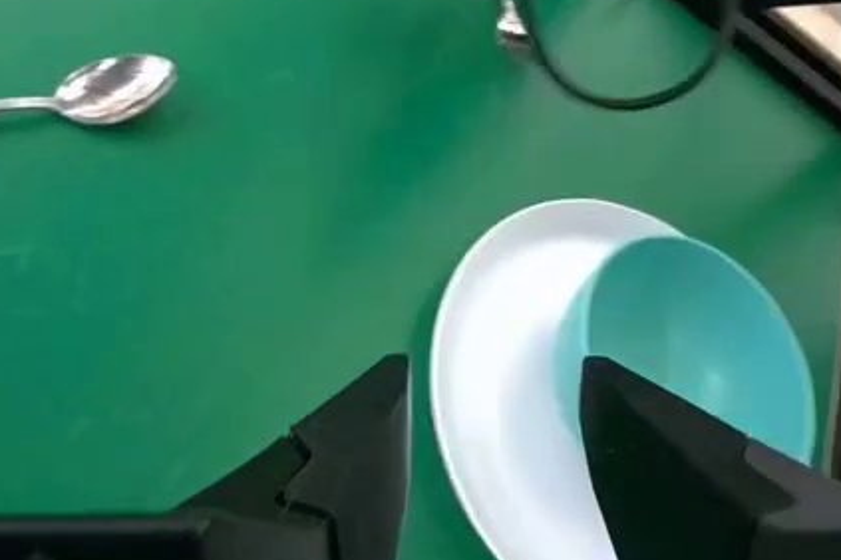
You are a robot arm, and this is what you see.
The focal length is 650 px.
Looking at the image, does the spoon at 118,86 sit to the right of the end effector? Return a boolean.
false
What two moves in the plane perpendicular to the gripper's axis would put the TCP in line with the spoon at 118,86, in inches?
7.7 inches left / 1.2 inches up
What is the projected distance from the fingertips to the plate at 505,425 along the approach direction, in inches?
8.7 inches
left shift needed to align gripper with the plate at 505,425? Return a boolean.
false
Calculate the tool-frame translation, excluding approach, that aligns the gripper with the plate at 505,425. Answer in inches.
1.1 inches right / 6.1 inches down
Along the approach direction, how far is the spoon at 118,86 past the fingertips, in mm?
282 millimetres
